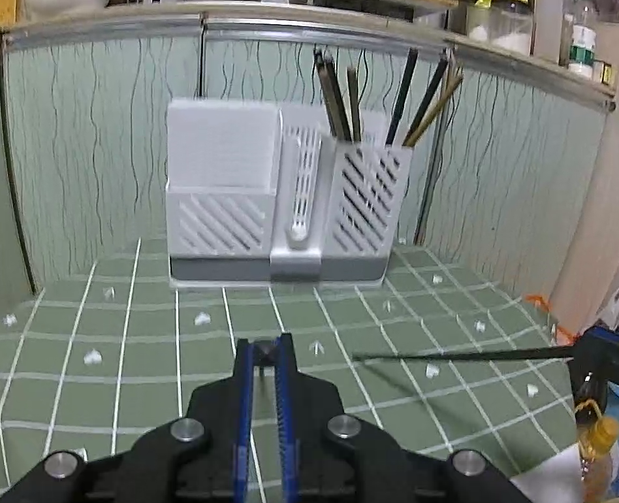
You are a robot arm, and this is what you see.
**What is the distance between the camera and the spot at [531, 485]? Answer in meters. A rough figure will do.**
Relative to the camera, the spot at [531, 485] sits at a depth of 0.24m.

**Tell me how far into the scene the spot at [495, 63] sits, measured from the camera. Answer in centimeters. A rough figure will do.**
Looking through the camera, the spot at [495, 63] is about 65cm away.

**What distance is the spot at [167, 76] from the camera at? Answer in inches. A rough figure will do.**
The spot at [167, 76] sits 26in from the camera.

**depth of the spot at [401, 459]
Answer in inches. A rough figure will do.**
Measured from the camera, the spot at [401, 459] is 3in away.

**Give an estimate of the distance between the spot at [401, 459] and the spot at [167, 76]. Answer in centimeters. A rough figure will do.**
The actual distance between the spot at [401, 459] and the spot at [167, 76] is close to 74cm.

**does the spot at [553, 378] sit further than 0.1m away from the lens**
Yes

